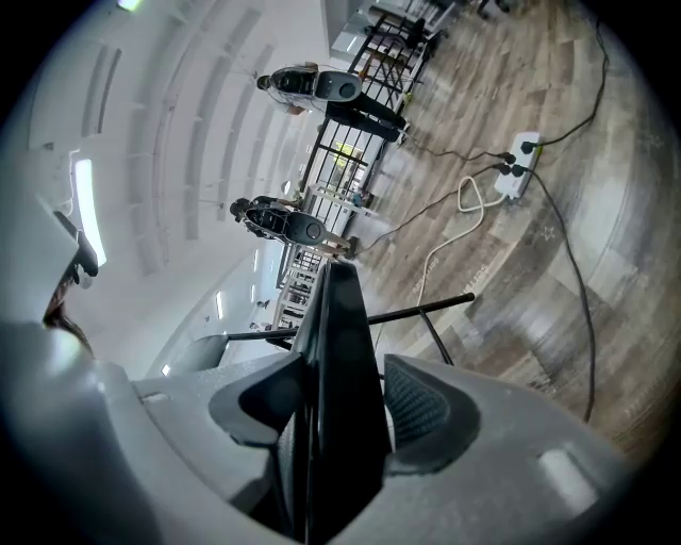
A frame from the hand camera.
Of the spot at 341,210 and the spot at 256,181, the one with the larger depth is the spot at 256,181.
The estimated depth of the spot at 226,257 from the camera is eleven feet.
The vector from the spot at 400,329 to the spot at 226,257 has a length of fourteen feet.
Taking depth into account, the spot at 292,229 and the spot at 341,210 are five feet apart.
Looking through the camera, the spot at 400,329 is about two feet away.
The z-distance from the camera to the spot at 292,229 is five feet.
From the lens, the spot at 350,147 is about seven feet away.
